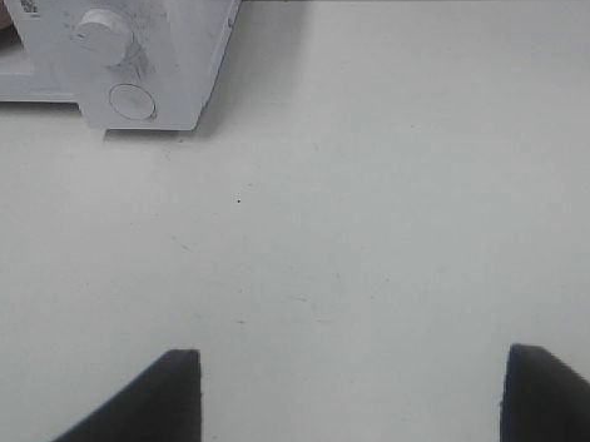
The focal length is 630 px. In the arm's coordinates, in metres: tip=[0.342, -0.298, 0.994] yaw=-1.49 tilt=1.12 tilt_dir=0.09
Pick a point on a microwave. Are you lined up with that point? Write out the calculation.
Microwave: pixel (118, 34)
Going straight down, the gripper lands: below the image
Error right in the image ≈ -0.158 m
Error up in the image ≈ 0.342 m
Image right, in the arm's axes = (cos(yaw), sin(yaw)) = (cos(-1.49), sin(-1.49)) = (0.081, -0.997)
Image up, in the arm's axes = (-sin(yaw), cos(yaw)) = (0.997, 0.081)
Move = error right × image right + error up × image up = -0.158 × (0.081, -0.997) + 0.342 × (0.997, 0.081) = (0.328, 0.185) m
Goal = tip + move = (0.342, -0.298) + (0.328, 0.185) = (0.670, -0.113) m
Distance to move = √(0.328² + 0.185²) = 0.377 m
Lined up (within 0.02 m)? 0.377 ≥ 0.02, so no
